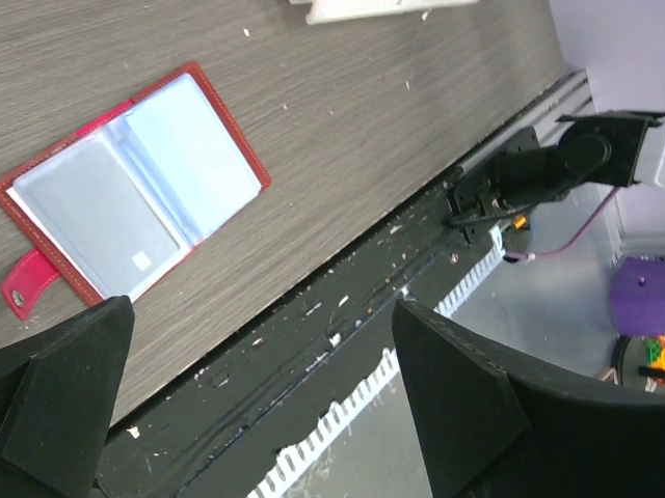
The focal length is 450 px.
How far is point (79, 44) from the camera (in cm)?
27.2
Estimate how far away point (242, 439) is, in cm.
33.0
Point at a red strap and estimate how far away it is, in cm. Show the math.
Pixel: (34, 274)
Edge pixels: (10, 306), (46, 258)
Span in pixels = sqrt((46 - 10)^2 + (306 - 258)^2) = 60 px
Real span ≈ 3.3 cm
Distance from the camera = focal length * real span / span in pixels = 450 * 3.3 / 60 = 24.8 cm
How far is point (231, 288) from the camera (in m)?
0.331
